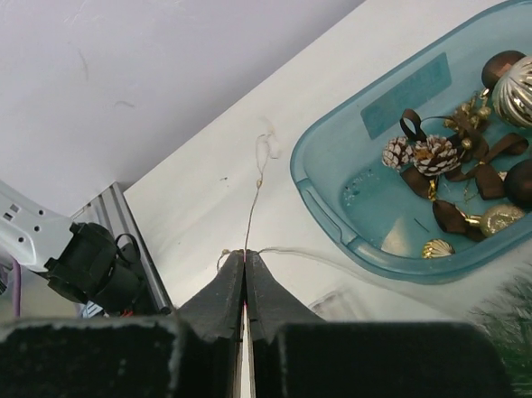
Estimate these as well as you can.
In the frame, are the gripper jaws left or right of the tray at x=358, y=199? -> left
how far and which way, in camera directions (left/right, up/down, forward/back), is the tray at x=358, y=199 from the dark brown ball ornament at x=518, y=178? In mm, please. -> left by 115, then down by 13, then forward by 116
For the pinecone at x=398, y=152 to end up at the dark brown ball ornament, does it shift right or left? -> right
